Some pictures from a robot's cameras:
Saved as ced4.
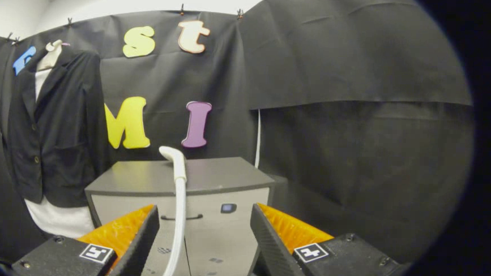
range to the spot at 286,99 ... 748 mm
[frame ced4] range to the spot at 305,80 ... 644 mm
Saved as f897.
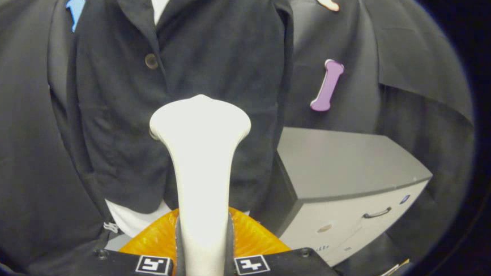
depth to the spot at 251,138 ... 302 mm
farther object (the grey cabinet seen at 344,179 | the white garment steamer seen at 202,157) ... the grey cabinet
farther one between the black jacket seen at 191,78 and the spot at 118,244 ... the spot at 118,244
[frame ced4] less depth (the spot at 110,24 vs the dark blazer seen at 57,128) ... the dark blazer seen at 57,128
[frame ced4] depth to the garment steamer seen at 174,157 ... 539 mm
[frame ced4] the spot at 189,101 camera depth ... 973 mm
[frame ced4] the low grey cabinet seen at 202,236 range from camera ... 464 mm
